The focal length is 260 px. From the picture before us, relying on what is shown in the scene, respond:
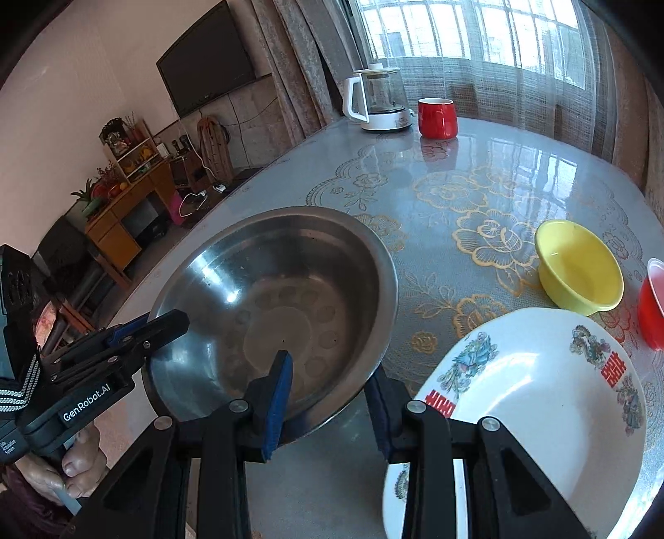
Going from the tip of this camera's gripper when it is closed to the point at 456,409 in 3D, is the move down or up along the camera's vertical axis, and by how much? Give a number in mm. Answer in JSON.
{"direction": "down", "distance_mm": 30}

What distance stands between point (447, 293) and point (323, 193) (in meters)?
0.25

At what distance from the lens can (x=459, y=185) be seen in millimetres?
318

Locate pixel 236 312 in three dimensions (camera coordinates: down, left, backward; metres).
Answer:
(0.018, 0.072, -0.195)

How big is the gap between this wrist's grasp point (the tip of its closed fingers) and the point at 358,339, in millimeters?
23

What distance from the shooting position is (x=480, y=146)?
1.305 feet

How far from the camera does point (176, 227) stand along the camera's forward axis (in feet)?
7.45

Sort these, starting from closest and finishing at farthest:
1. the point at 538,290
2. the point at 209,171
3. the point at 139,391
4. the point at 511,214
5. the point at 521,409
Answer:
the point at 521,409
the point at 538,290
the point at 139,391
the point at 511,214
the point at 209,171

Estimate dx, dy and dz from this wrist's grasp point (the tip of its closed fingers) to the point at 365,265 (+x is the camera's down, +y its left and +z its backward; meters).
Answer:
(-0.050, -0.022, -0.018)

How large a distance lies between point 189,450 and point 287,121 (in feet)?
4.54

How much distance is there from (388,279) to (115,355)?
0.16 meters

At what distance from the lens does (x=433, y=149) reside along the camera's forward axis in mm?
414

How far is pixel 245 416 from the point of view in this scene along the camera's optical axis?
0.07m

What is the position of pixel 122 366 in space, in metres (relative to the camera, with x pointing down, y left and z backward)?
(0.039, 0.105, -0.095)

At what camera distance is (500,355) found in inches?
4.97

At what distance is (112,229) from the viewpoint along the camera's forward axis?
1763mm

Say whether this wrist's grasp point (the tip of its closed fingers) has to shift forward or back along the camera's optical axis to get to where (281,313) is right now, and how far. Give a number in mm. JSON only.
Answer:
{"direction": "forward", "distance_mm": 57}

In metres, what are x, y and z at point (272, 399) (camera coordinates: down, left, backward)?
(0.040, 0.020, -0.086)

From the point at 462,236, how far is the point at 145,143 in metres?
3.20

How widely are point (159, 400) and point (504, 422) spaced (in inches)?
8.42

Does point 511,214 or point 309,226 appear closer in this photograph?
point 309,226

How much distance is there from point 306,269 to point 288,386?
10.1cm

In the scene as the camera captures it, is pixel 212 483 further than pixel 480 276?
No

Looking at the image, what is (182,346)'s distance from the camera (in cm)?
16.2

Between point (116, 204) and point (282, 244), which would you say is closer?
point (282, 244)

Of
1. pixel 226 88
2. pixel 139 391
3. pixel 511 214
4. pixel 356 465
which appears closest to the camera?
pixel 356 465

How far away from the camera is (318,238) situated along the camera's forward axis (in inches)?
6.91
